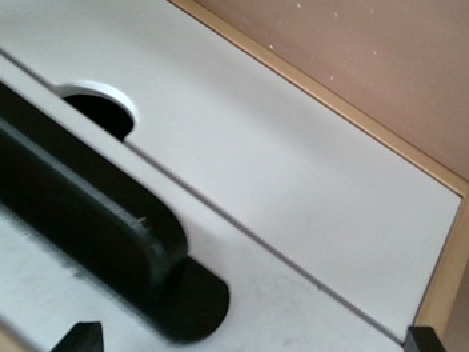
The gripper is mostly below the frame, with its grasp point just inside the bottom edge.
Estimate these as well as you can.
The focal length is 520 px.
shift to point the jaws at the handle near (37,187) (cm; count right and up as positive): [-7.9, +4.4]
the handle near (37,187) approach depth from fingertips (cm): 2.2
